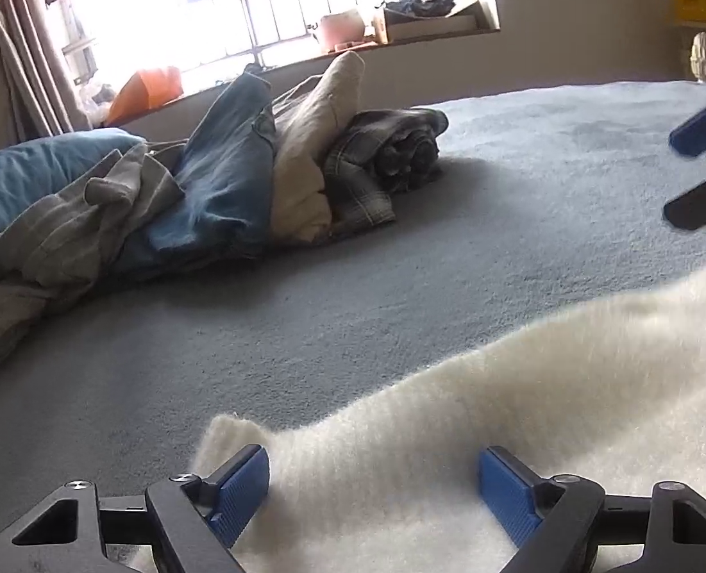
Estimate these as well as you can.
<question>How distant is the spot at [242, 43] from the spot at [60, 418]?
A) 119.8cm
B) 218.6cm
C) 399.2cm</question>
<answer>B) 218.6cm</answer>
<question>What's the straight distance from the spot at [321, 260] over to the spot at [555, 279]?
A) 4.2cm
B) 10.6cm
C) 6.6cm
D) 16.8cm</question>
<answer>D) 16.8cm</answer>
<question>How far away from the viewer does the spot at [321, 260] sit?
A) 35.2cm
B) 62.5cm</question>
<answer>A) 35.2cm</answer>
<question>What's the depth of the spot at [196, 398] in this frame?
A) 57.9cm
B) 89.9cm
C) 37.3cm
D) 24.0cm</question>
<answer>D) 24.0cm</answer>
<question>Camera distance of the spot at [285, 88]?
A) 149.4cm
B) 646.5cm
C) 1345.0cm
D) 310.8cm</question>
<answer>A) 149.4cm</answer>
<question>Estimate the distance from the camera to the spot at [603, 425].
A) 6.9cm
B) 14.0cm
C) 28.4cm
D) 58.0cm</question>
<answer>B) 14.0cm</answer>
